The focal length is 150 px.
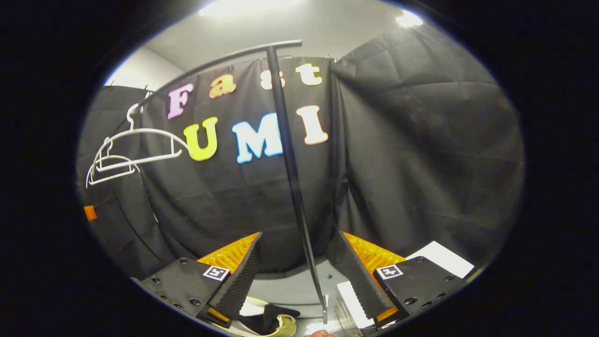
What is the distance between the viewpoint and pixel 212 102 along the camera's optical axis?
88.9 cm

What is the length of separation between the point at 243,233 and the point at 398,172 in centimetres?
103.6

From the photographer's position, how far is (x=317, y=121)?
0.961 m

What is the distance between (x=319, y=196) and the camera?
0.986 m

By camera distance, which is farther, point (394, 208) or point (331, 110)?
point (331, 110)

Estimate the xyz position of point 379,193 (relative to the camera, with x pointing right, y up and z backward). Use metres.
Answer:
(0.436, -0.131, -0.743)

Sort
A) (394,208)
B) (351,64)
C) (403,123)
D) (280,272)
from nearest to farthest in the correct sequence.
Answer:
1. (403,123)
2. (394,208)
3. (351,64)
4. (280,272)

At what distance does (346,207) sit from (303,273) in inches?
29.41

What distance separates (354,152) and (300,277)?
3.833 feet

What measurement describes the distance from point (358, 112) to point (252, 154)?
74.5cm

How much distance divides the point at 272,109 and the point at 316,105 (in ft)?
1.035

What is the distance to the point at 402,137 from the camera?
0.602m

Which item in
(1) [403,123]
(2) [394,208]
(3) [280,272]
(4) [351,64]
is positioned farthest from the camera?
(3) [280,272]

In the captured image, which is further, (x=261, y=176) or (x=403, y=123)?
(x=261, y=176)

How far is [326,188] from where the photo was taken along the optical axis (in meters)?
0.996

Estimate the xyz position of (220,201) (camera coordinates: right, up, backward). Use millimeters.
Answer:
(-529, -220, -875)

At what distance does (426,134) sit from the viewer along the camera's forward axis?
47.3 centimetres

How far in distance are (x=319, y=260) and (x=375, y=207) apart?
0.815 m

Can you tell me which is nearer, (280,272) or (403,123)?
(403,123)

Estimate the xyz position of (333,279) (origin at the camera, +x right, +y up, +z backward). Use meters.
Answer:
(0.263, -0.980, -0.898)

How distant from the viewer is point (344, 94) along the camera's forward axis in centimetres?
91.9

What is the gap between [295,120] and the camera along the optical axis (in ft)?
3.122

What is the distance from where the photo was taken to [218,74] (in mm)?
892
